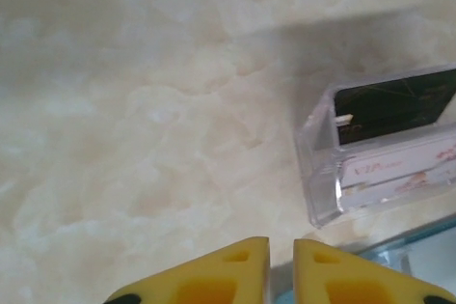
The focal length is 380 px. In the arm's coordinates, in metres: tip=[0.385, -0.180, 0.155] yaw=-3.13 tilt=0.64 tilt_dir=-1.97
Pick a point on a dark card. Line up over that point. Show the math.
Dark card: at (380, 109)
Where the gripper would land: (214, 203)
Gap right in the picture ≈ 0.083 m
Gap up in the picture ≈ 0.053 m
Picture right, in the arm's axes = (cos(yaw), sin(yaw)) = (cos(-3.13), sin(-3.13)) = (-1.000, -0.012)
Picture up, in the arm's axes = (-sin(yaw), cos(yaw)) = (0.012, -1.000)
Move = gap right · picture right + gap up · picture up = 0.083 · (-1.000, -0.012) + 0.053 · (0.012, -1.000) = (-0.082, -0.054) m
Goal = tip + move = (0.385, -0.180) + (-0.082, -0.054) = (0.303, -0.234) m
Distance to move = √((-0.082)² + (-0.054)²) = 0.098 m
Lined up to begin with (within 0.02 m)? 0.098 ≥ 0.02, so no
